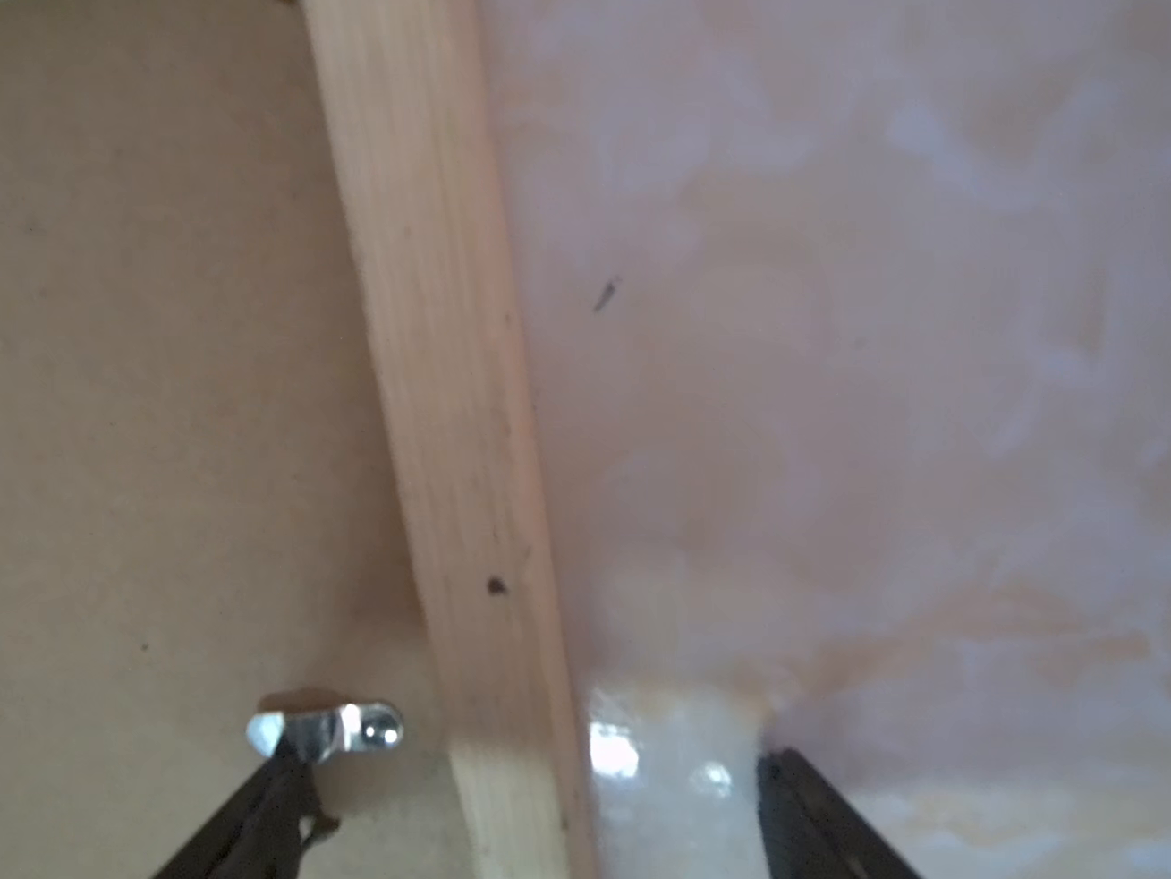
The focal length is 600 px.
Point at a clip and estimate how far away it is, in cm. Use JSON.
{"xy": [326, 732], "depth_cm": 10.3}
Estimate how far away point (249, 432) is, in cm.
9.1
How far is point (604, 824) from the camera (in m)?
0.10
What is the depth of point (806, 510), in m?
0.09
